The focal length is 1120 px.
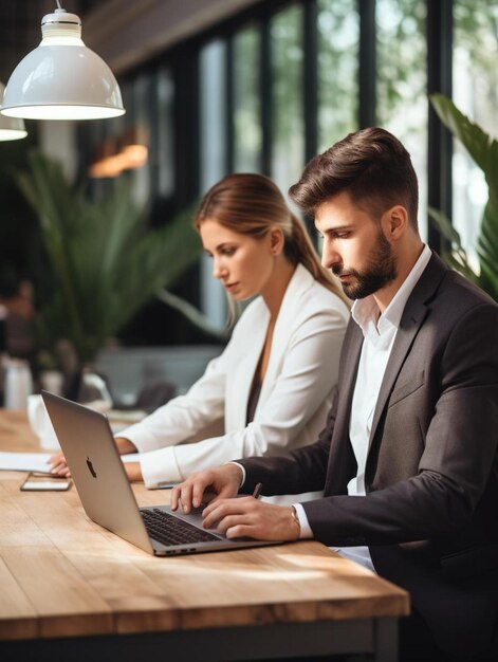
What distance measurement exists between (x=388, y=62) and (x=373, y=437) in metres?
4.03

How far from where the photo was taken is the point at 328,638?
5.30 feet

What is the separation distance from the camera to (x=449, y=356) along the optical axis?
208 cm

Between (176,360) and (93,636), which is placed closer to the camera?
(93,636)

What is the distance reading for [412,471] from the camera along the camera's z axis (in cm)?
216

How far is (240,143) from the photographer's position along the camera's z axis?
821 cm

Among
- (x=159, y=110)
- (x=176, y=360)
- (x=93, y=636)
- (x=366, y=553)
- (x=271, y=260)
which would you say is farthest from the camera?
(x=159, y=110)

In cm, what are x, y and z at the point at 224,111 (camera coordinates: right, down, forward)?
(-18, -166, 852)

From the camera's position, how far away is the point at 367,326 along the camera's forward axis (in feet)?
7.89

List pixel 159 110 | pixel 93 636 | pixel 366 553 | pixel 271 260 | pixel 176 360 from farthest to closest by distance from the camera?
pixel 159 110
pixel 176 360
pixel 271 260
pixel 366 553
pixel 93 636

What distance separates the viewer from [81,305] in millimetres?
7395

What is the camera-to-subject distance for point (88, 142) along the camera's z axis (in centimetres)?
1274

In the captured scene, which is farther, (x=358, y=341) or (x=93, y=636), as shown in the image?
(x=358, y=341)

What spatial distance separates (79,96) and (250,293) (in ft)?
2.51

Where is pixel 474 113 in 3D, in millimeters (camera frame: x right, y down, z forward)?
(979, -945, 4883)

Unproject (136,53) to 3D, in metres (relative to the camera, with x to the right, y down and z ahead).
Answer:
(-0.94, -2.33, 9.41)

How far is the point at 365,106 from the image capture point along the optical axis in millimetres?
6094

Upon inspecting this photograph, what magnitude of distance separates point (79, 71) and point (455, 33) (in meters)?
2.92

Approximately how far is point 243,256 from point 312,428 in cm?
50

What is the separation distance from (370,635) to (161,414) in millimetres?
1672

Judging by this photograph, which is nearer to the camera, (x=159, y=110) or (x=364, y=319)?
(x=364, y=319)

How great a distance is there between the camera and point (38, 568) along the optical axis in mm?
1808

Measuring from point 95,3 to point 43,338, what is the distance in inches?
168
